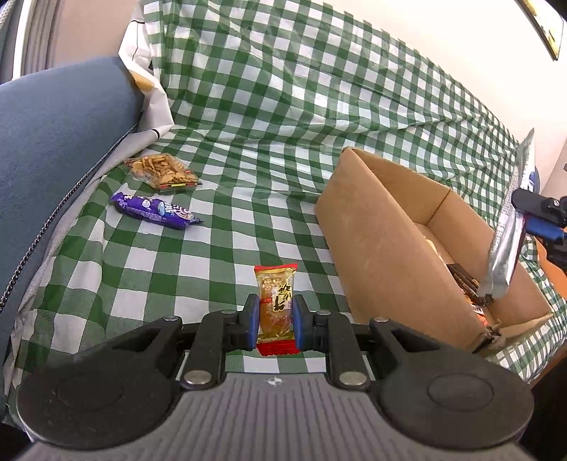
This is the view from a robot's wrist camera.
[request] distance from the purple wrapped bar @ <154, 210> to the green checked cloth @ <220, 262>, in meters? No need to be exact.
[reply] roughly 0.10 m
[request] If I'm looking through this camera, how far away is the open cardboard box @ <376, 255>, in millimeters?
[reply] It's 275 mm away.
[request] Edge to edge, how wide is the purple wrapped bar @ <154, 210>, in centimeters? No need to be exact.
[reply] 3 cm
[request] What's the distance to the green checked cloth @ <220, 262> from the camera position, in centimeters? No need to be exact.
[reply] 29 cm or so.
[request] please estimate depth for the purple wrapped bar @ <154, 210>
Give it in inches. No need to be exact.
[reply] Close to 11 in.
